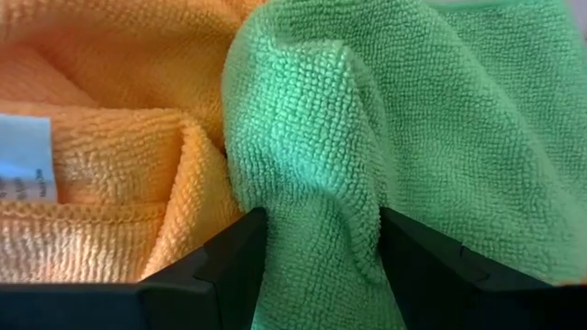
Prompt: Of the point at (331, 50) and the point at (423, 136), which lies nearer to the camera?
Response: The point at (331, 50)

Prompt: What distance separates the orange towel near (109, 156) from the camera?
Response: 8.6 cm

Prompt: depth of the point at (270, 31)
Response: 9.6 cm

